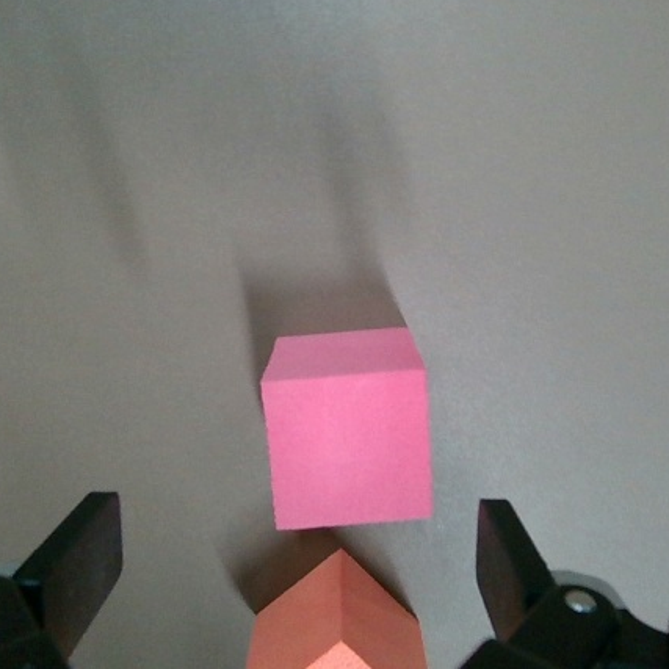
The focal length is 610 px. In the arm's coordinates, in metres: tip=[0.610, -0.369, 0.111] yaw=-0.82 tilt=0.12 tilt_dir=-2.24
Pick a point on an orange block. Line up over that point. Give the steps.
Orange block: at (336, 621)
Going straight down, the gripper lands at: (307, 438)
Error right in the image ≈ 0.009 m
Error up in the image ≈ -0.089 m
Image right, in the arm's axes = (cos(yaw), sin(yaw)) = (cos(-0.82), sin(-0.82)) = (0.682, -0.731)
Image up, in the arm's axes = (-sin(yaw), cos(yaw)) = (0.731, 0.682)
Move = error right × image right + error up × image up = 0.009 × (0.682, -0.731) + (-0.089) × (0.731, 0.682) = (-0.059, -0.067) m
Goal = tip + move = (0.610, -0.369) + (-0.059, -0.067) = (0.551, -0.436) m
Length of the move = √((-0.059)² + (-0.067)²) = 0.089 m
Lined up to begin with (within 0.02 m)? 0.089 ≥ 0.02, so no
